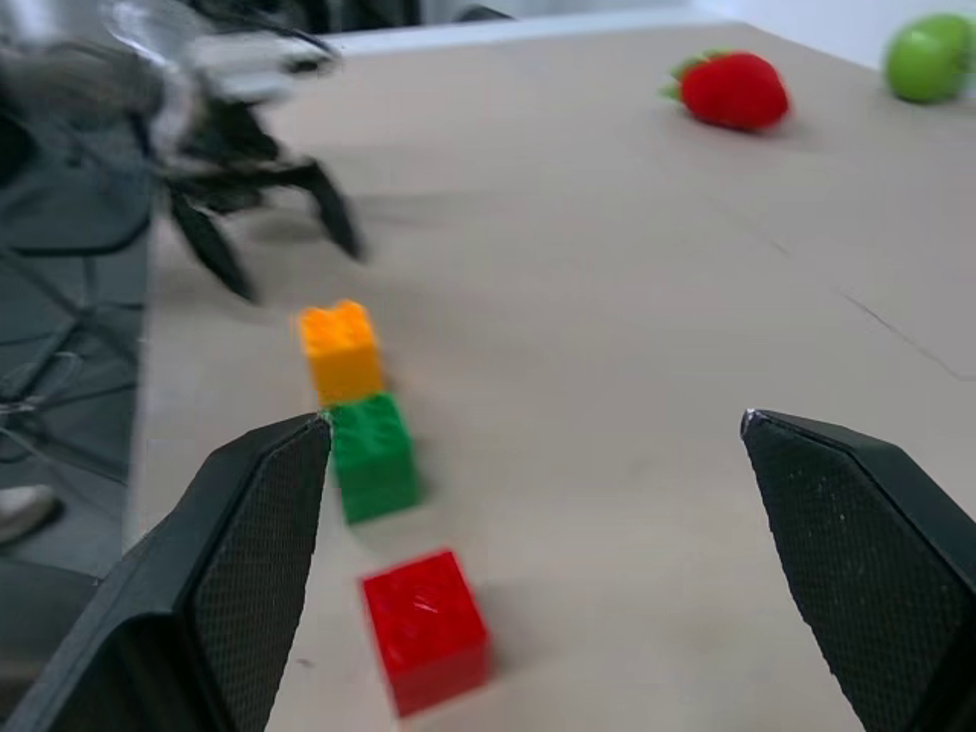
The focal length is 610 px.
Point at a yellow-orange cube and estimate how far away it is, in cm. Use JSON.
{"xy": [340, 346], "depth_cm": 24.8}
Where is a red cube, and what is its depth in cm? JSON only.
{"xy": [429, 626], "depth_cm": 16.1}
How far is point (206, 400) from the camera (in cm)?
27.7
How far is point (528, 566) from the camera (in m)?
0.210
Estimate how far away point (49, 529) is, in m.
1.093
